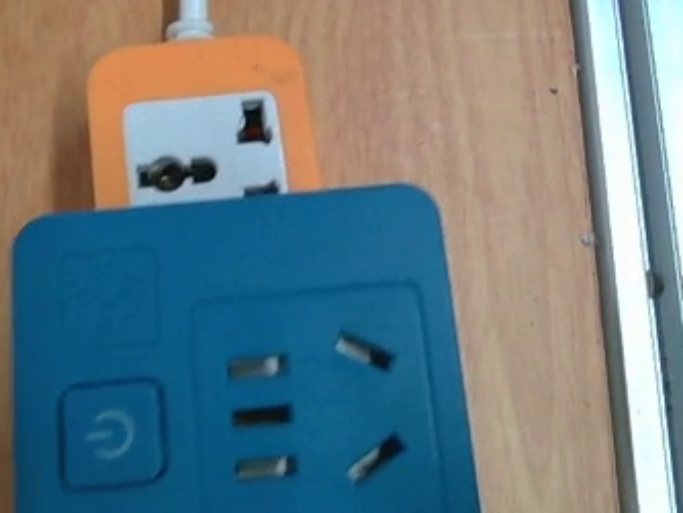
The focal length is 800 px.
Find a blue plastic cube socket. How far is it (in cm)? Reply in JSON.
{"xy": [244, 460], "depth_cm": 10.1}
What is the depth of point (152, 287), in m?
0.11
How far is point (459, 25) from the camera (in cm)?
22.5
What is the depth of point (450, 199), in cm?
21.1
